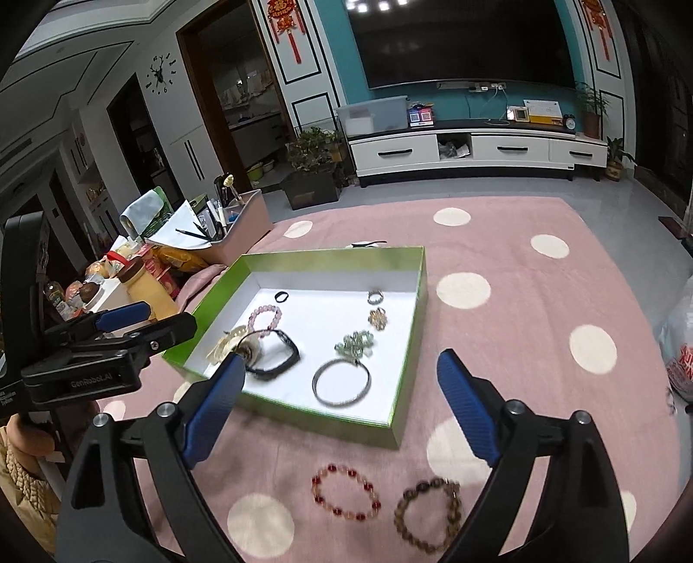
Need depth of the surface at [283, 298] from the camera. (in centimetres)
39.8 cm
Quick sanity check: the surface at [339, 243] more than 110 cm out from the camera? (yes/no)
no
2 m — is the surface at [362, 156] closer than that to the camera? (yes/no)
yes
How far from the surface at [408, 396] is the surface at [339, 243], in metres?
0.332 m
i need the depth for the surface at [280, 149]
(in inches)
137.5 in
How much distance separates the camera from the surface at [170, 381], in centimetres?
31.8 cm
